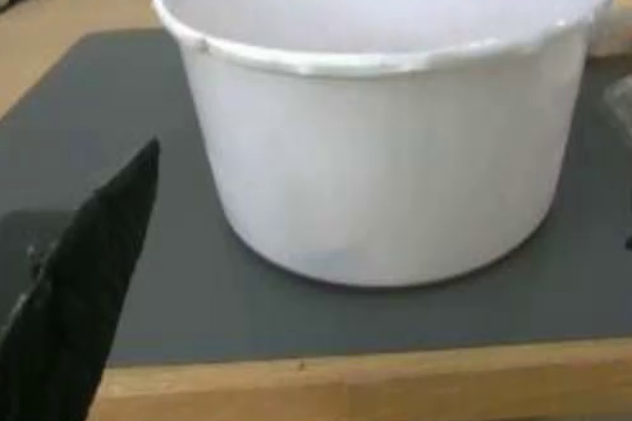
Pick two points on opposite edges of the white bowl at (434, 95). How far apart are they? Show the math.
True size ~ 16.9 cm
Edges: (200, 122), (578, 80)
Size in the image = sqrt((578 - 200)**2 + (122 - 80)**2) = 380 px
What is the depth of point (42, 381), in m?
0.088
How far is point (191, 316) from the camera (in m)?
0.286
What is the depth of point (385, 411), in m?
0.258
